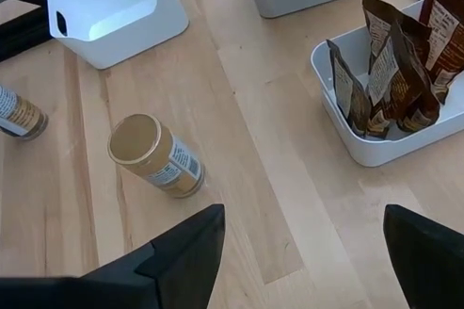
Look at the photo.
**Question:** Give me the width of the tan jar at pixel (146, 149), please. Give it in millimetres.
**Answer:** 53

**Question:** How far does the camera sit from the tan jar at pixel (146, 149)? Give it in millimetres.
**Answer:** 295

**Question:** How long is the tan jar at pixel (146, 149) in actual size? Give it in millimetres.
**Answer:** 117

